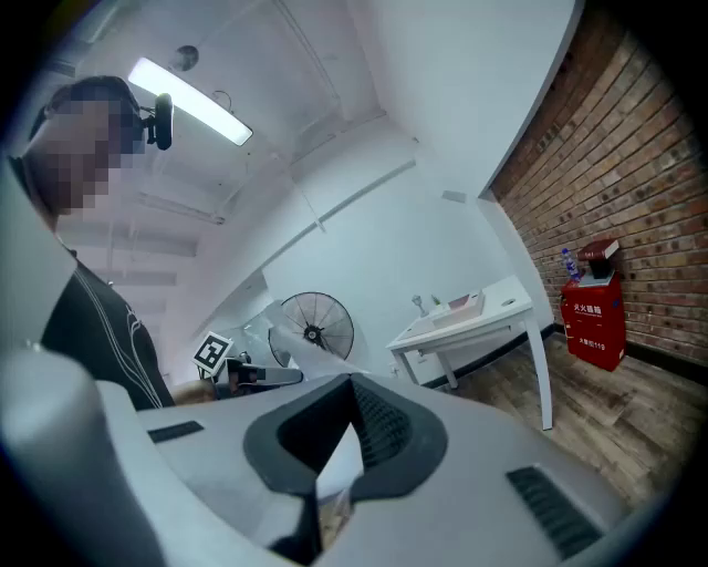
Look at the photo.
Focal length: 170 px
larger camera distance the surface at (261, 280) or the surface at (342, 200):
the surface at (261, 280)
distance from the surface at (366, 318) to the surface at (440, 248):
0.9 m
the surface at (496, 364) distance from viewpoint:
1.1 m
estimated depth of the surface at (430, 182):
1.4 m
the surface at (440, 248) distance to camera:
1.4 m
